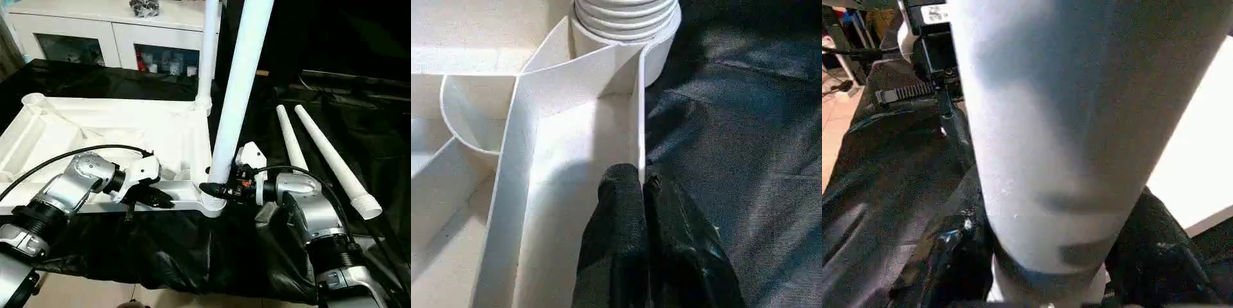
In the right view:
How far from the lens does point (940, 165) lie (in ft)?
0.764

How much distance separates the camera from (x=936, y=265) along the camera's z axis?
5.8 cm

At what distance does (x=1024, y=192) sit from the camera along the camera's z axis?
0.185 ft

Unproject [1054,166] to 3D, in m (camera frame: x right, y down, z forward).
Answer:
(0.005, 0.002, 0.050)

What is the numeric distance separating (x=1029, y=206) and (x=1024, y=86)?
0.028 meters

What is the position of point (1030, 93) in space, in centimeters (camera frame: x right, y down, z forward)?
(0.1, -1.0, 4.2)

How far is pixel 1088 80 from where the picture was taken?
0.130 ft

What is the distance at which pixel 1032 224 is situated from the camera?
6.2 cm

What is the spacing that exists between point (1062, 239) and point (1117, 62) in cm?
4.4

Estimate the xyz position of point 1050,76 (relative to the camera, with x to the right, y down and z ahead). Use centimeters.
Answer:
(0.4, -1.2, 4.0)

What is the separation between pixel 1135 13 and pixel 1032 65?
0.052 ft

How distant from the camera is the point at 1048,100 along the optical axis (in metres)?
0.042

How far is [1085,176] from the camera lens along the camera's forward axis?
51mm

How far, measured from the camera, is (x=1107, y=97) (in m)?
0.041

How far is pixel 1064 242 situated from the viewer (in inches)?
2.53
